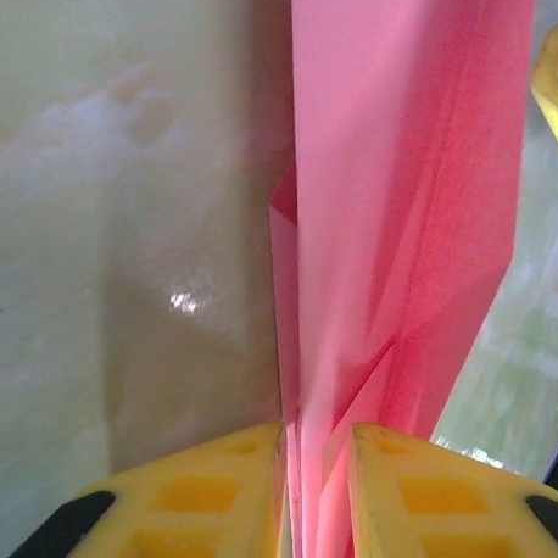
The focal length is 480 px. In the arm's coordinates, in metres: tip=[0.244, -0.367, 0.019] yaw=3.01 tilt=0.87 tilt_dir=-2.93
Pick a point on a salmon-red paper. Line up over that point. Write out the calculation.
Salmon-red paper: at (394, 207)
Where the gripper would land: (309, 411)
Error right in the image ≈ 0.023 m
Error up in the image ≈ 0.039 m
Image right, in the arm's axes = (cos(yaw), sin(yaw)) = (cos(3.01), sin(3.01)) = (-0.991, 0.131)
Image up, in the arm's axes = (-sin(yaw), cos(yaw)) = (-0.131, -0.991)
Move = error right · image right + error up · image up = 0.023 · (-0.991, 0.131) + 0.039 · (-0.131, -0.991) = (-0.028, -0.036) m
Target = tip + move = (0.244, -0.367) + (-0.028, -0.036) = (0.216, -0.403) m
Distance to move = √((-0.028)² + (-0.036)²) = 0.046 m
Already lined up (within 0.02 m)? 0.046 ≥ 0.02, so no
